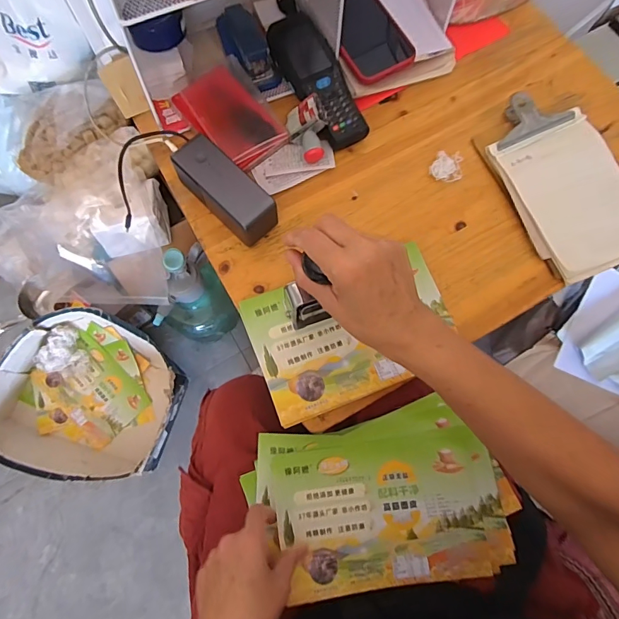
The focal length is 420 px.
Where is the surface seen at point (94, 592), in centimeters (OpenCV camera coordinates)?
(-43.8, 57.7, 82.8)

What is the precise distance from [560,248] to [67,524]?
3.369 ft

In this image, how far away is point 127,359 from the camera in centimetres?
81.8

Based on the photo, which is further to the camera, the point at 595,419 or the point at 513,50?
the point at 595,419

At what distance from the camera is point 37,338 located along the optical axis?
785 millimetres

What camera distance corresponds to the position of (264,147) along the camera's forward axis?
0.52m

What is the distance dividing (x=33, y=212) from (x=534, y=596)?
2.961ft

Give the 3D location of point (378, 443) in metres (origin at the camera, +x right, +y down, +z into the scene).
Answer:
(0.075, 0.147, 0.462)

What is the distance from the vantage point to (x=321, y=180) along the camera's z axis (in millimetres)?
530

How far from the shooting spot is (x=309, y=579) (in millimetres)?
412

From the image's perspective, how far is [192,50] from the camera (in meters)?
0.57

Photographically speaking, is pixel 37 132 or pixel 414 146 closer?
pixel 414 146

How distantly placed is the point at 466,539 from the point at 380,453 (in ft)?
0.38

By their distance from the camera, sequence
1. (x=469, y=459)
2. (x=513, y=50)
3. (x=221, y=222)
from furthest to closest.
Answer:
1. (x=513, y=50)
2. (x=221, y=222)
3. (x=469, y=459)

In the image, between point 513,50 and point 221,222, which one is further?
point 513,50

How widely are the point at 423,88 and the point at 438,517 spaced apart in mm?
515

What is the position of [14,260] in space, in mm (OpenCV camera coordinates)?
(-692, -114, 963)

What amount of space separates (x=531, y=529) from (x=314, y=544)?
0.727 ft

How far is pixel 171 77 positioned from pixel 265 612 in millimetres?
582

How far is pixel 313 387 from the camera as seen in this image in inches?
17.37

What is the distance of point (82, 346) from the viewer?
0.81 m

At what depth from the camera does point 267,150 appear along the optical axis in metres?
0.52

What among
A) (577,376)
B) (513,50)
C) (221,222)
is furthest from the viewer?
(577,376)
